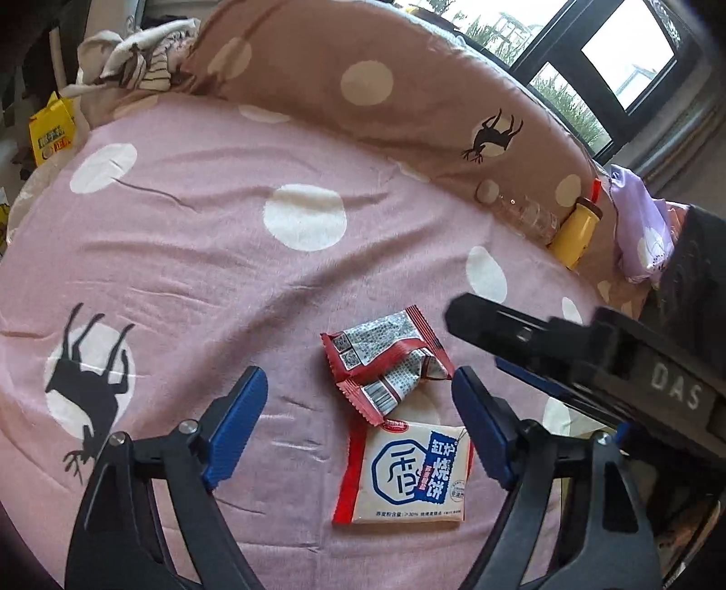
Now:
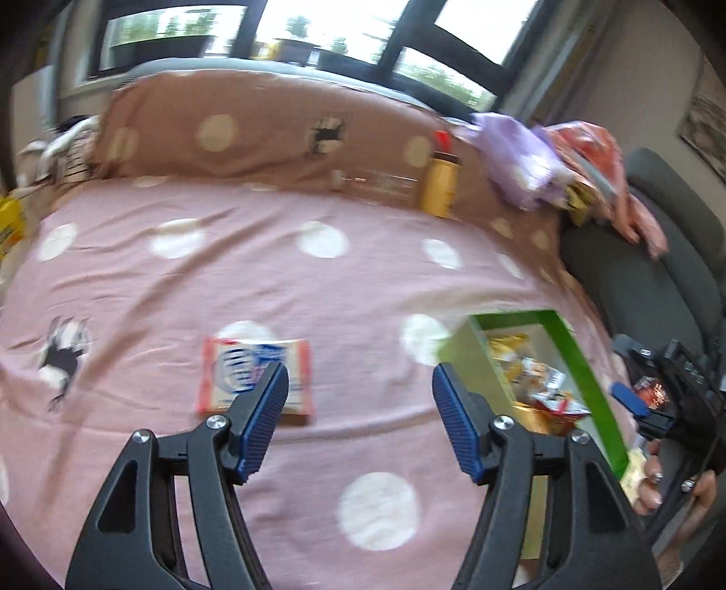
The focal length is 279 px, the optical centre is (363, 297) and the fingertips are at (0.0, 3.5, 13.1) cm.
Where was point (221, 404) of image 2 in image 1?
[371, 518]
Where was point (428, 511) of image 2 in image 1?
out of view
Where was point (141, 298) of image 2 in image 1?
[247, 319]
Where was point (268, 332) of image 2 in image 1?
[439, 414]
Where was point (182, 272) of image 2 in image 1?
[318, 285]
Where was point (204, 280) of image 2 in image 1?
[351, 303]
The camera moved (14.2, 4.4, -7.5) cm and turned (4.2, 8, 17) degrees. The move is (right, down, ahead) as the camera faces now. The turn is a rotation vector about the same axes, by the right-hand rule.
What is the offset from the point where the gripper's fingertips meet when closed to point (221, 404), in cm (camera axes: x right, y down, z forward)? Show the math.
Match in image 1: (371, 518)
Lens distortion: too large to triangulate
Depth ≈ 19.1 cm
Right of the camera ≈ -11.5 cm
Down from the camera ≈ 8.6 cm
From the fingertips = (right, down, depth) - fingertips = (-11.5, 8.6, 19.1) - (0.0, 3.5, 13.1) = (-11.5, 5.1, 6.0) cm
If I closed now, would that point be between the fingertips? no
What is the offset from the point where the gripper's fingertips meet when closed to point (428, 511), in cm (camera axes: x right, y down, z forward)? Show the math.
Match in image 1: out of view, so can't triangulate
Depth ≈ 18.7 cm
Right of the camera ≈ 5.7 cm
Down from the camera ≈ 18.8 cm
From the fingertips = (right, down, depth) - fingertips = (5.7, 18.8, 18.7) - (0.0, 3.5, 13.1) = (5.7, 15.3, 5.6) cm
If I closed now, would that point be between the fingertips? no
